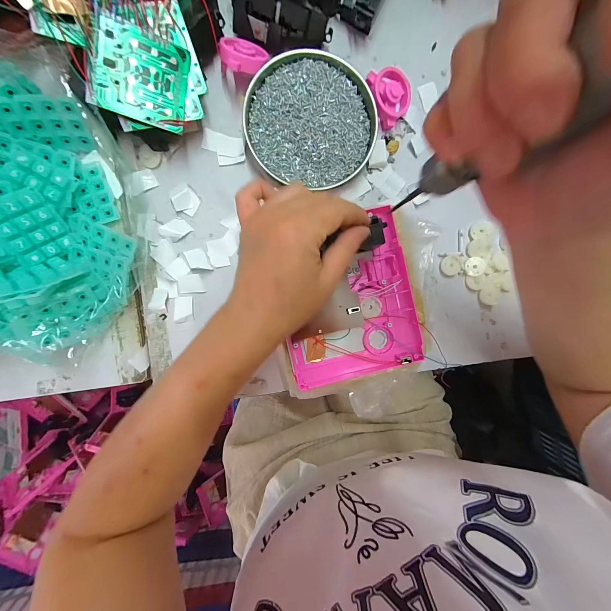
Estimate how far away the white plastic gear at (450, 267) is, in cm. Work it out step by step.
Opposite edges: (439, 266), (462, 266)
Real span ~ 2.7 cm
Apparent span = 462 - 439 = 23 px
Focal length ~ 270 px
Distance from the camera = focal length * real span / apparent span = 270 * 2.7 / 23 = 31.7 cm
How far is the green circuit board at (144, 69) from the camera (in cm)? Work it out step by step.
Opposite edges: (99, 7), (181, 132)
Real span ~ 13.4 cm
Apparent span = sqrt((181 - 99)**2 + (132 - 7)**2) = 149 px
Distance from the camera = focal length * real span / apparent span = 270 * 13.4 / 149 = 24.3 cm
